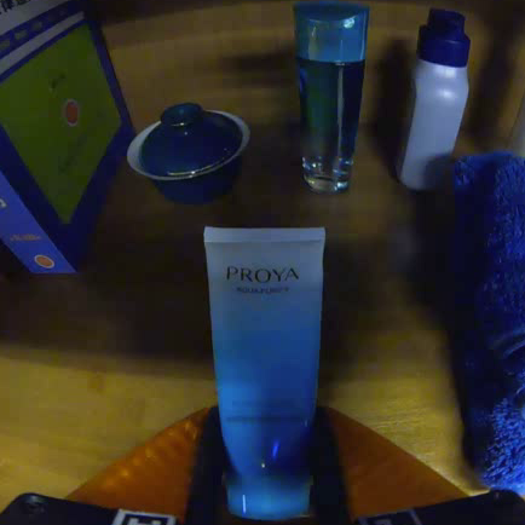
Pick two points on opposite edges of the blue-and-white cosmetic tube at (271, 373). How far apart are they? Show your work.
Actual span ~ 3.1 cm
Edge pixels: (215, 373), (317, 373)
Span in pixels = 317 - 215 = 102 px
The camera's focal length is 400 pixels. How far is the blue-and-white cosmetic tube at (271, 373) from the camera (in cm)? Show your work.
Distance = focal length * actual span / span in pixels = 400 * 3.1 / 102 = 12.2 cm
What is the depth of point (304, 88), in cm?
19.1
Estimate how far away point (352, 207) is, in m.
0.25
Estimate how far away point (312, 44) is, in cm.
16.0
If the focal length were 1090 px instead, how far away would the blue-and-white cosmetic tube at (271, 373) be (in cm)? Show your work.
Distance = focal length * actual span / span in pixels = 1090 * 3.1 / 102 = 33.1 cm
